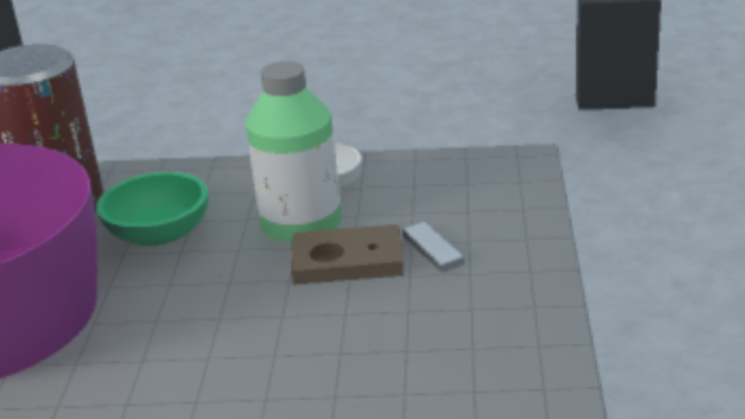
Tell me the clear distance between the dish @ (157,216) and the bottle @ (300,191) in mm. 35 mm.
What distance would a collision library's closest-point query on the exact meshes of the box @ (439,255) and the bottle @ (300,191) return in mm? 52 mm.
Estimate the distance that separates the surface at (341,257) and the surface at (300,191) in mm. 58 mm.
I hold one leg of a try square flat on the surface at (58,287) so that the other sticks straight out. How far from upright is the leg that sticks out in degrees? 83 deg.
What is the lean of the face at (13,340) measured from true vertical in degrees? 10 deg.
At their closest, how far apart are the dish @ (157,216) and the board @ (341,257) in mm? 70 mm.
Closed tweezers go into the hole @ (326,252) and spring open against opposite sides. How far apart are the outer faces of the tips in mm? 24 mm.
